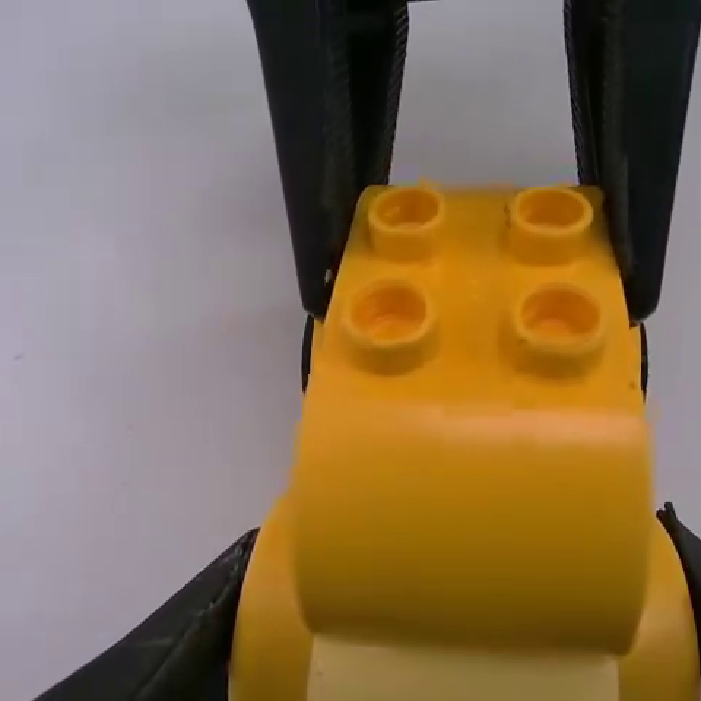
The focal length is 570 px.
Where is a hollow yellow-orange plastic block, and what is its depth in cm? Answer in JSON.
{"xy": [469, 482], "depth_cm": 5.5}
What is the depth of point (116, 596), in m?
0.10
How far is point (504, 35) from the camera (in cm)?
23.1
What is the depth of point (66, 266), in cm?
14.9
